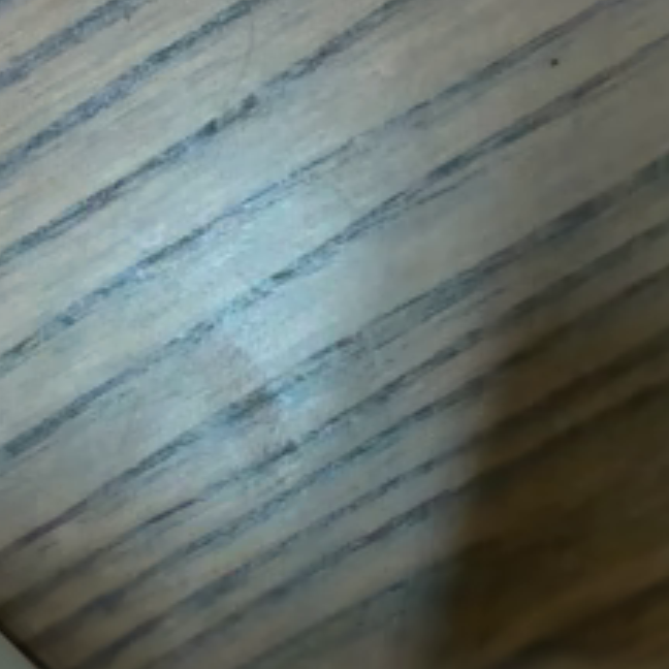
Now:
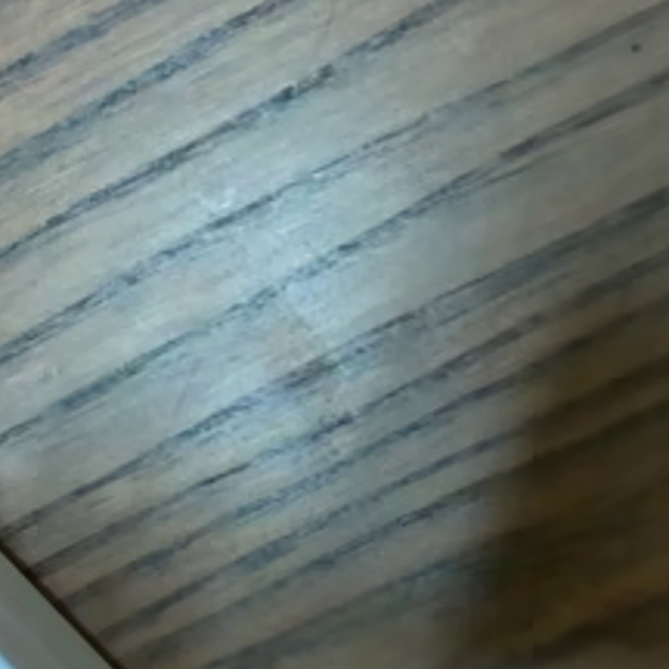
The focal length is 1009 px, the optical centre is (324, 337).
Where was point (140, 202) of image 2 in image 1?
[72, 243]
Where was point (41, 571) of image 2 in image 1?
[3, 615]
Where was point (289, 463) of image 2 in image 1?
[236, 494]
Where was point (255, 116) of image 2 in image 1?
[181, 150]
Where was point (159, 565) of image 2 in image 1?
[113, 605]
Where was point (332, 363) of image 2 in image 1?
[273, 393]
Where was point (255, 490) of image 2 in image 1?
[204, 524]
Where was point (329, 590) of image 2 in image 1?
[285, 619]
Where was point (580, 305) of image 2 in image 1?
[515, 319]
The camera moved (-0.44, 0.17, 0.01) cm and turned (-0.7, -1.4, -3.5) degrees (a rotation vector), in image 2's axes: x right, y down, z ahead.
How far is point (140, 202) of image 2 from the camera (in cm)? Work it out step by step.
In image 1: (72, 243)
Lens distortion: small
With the camera's turn undone = (72, 243) rotated by (0.7, 1.4, 3.5) degrees = (104, 217)
Shift in x = 104 - 140 = -36 px
Pixels from centre = 104 - 324 = -220 px
Depth = (focal length × move right - pixels from centre × move ahead) / shift = (1009 × (-0.44) - (-220) × 0.01) / (-36) = (-443.96 - (-2.2)) / (-36) = -441.76 / (-36) = 12.3 cm
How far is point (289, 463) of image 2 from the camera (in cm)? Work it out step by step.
In image 1: (236, 494)
Lens distortion: small
With the camera's turn undone = (236, 494) rotated by (0.7, 1.4, 3.5) degrees = (252, 476)
Shift in x = 252 - 289 = -37 px
Pixels from centre = 252 - 324 = -72 px
Depth = (focal length × move right - pixels from centre × move ahead) / shift = (1009 × (-0.44) - (-72) × 0.01) / (-37) = (-443.96 - (-0.72)) / (-37) = -443.24 / (-37) = 12.0 cm
